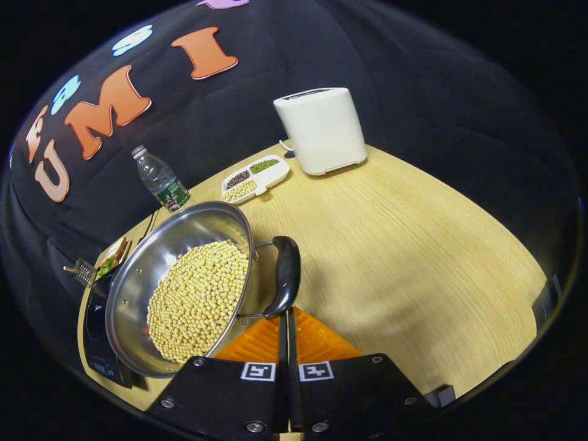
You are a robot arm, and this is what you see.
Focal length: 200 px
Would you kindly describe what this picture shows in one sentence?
A wide-angle view from a gripper shows a metal pan of pale yellow beans on a light wooden table, with a plastic bottle, a divided white tray, a white appliance and colourful letters on a dark backdrop.

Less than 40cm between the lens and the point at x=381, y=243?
Yes

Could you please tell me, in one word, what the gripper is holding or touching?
Handle

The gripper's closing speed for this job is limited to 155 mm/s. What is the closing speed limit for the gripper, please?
155 mm/s

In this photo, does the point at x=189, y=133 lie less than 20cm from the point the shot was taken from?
No

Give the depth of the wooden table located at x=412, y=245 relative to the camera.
17.4cm

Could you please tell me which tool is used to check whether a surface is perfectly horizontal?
A spirit level

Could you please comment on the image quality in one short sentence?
The image is fairly clear and well lit, with strong fisheye distortion and dark corners.

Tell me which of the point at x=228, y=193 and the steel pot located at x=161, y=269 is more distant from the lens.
The point at x=228, y=193

